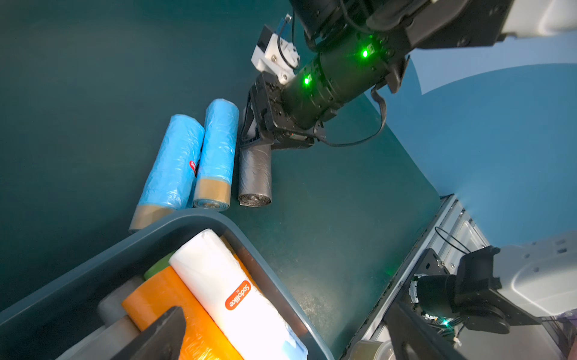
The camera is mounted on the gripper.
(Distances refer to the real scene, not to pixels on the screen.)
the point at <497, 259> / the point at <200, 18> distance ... 0.609 m.
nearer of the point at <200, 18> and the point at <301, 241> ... The point at <301, 241>.
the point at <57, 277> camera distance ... 0.197 m.
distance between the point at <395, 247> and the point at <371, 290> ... 0.102 m.
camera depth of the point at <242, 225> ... 0.286 m.
